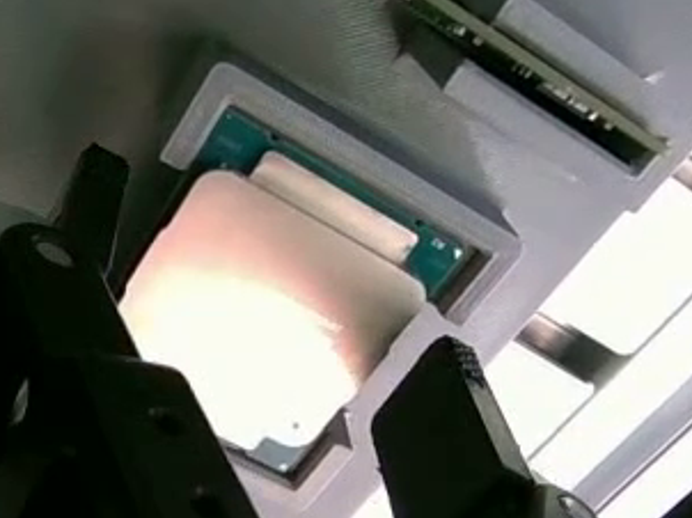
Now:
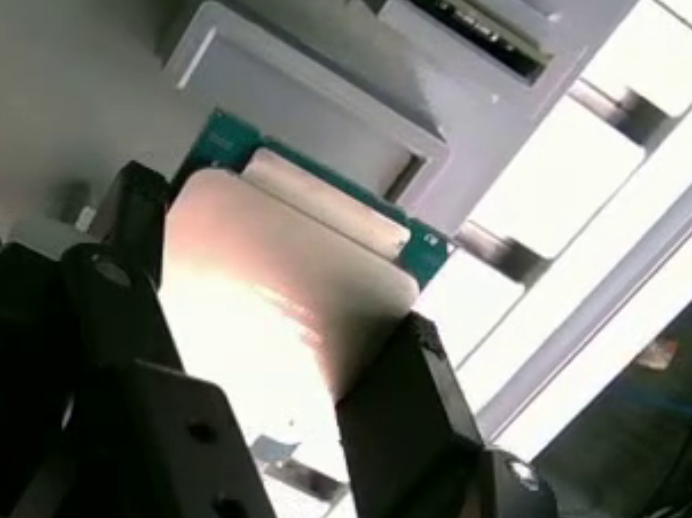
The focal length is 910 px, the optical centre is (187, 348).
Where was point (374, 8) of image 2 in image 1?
[439, 78]
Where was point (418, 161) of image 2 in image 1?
[483, 256]
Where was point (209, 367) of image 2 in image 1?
out of view
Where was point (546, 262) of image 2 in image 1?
[620, 359]
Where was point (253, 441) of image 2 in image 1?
out of view
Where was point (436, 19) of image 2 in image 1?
[518, 92]
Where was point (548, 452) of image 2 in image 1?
hidden
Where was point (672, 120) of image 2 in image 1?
out of view
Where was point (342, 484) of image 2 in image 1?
out of view
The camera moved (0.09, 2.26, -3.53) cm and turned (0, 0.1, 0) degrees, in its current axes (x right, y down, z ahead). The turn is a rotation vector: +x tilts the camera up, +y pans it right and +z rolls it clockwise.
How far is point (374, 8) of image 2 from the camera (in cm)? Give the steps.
In image 1: (439, 78)
Lens distortion: small
Corrected for the turn = (439, 78) rotated by (0, -0.1, 0) degrees = (437, 78)
Disparity in y = 78 - 8 = 70 px
Pixels from centre = 78 - 348 = -270 px
Depth = (focal length * move down - pixels from centre * move ahead) / disparity = (910 * 2.26 - (-270) * (-3.53)) / 70 = (2056.6 - 953.1) / 70 = 1103.5 / 70 = 15.8 cm
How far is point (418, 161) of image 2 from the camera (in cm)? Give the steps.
In image 1: (483, 256)
Lens distortion: small
Corrected for the turn = (483, 256) rotated by (0, -0.1, 0) degrees = (481, 256)
Disparity in y = 256 - 161 = 95 px
Pixels from centre = 256 - 348 = -92 px
Depth = (focal length * move down - pixels from centre * move ahead) / disparity = (910 * 2.26 - (-92) * (-3.53)) / 95 = (2056.6 - 324.76) / 95 = 1731.84 / 95 = 18.2 cm
